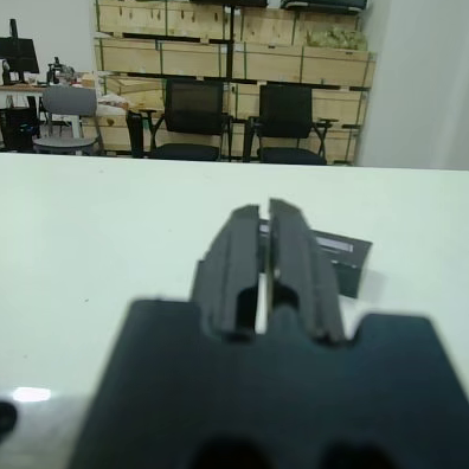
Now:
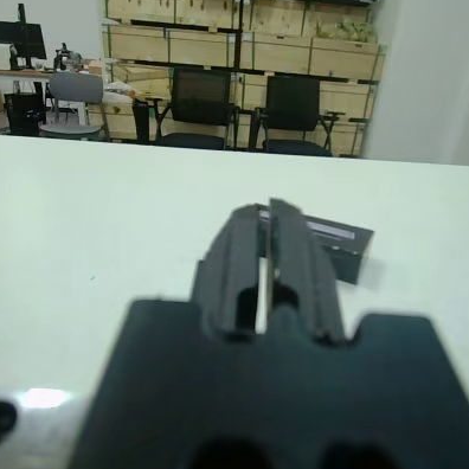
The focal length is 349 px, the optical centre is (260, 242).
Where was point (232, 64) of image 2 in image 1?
[225, 74]
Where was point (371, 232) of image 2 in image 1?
[369, 244]
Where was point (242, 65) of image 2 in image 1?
[234, 75]
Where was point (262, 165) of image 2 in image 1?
[256, 174]
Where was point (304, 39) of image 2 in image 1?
[295, 48]
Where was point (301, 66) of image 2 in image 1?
[293, 75]
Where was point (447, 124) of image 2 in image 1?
[439, 129]
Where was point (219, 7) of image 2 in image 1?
[210, 19]
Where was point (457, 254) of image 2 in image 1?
[457, 262]
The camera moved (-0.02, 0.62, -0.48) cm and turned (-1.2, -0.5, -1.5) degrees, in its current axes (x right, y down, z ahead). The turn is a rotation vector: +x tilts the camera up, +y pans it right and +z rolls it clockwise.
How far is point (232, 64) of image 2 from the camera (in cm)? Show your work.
Same point in image 1: (225, 74)
Lens distortion: small
Without the rotation = (225, 74) rotated by (1.2, 0.5, 1.5) degrees = (232, 64)
Disparity in x = 232 - 232 = 0 px, too small to triangulate
Depth by eye ≈ 281.1 cm
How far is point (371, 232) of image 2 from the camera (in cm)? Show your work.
Same point in image 1: (369, 244)
Lens distortion: small
Without the rotation = (369, 244) rotated by (1.2, 0.5, 1.5) degrees = (372, 240)
Disparity in y = 240 - 232 = 8 px, too small to triangulate
Depth by eye ≈ 28.0 cm
